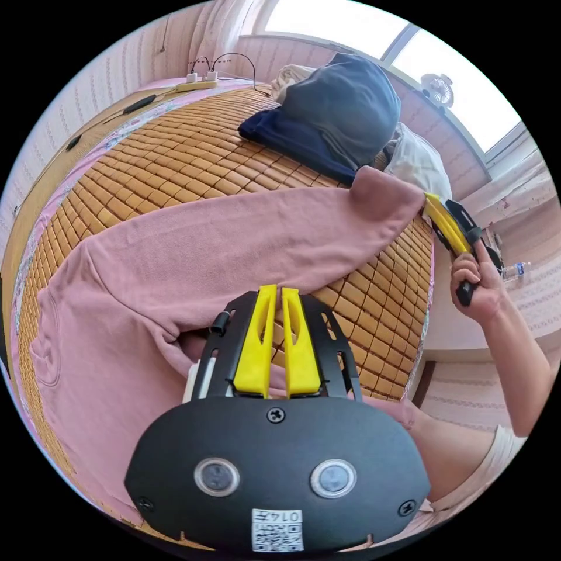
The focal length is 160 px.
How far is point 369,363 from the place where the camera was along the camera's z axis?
0.20 metres

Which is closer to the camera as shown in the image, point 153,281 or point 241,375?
point 241,375

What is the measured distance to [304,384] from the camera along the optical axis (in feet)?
0.20

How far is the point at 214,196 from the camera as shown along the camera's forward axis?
0.671 feet

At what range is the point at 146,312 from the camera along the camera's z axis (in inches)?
5.10

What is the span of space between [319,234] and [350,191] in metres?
0.12

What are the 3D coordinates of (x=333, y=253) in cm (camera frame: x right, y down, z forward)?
(6.8, -4.4, 21.3)

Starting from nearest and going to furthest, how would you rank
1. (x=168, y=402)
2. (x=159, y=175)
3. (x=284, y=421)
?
(x=284, y=421)
(x=168, y=402)
(x=159, y=175)

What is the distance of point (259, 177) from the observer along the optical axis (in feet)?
0.75

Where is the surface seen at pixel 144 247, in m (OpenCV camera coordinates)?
(-0.174, -0.048, 0.157)

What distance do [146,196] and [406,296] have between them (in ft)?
1.53

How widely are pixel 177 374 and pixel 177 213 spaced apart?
0.20m

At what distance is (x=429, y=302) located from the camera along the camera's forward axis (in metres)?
0.27

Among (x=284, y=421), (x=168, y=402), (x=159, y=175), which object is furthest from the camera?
(x=159, y=175)

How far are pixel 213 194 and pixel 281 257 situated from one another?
0.14m

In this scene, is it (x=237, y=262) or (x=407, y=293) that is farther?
(x=407, y=293)

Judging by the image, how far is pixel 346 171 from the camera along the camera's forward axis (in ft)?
0.82

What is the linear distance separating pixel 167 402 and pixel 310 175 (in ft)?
1.29

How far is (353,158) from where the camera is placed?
25.0 centimetres

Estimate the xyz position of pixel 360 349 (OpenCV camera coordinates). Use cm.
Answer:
(10.6, 8.7, 20.2)

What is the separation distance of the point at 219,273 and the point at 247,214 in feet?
0.29

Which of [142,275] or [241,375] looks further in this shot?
[142,275]

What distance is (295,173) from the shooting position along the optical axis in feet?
0.81
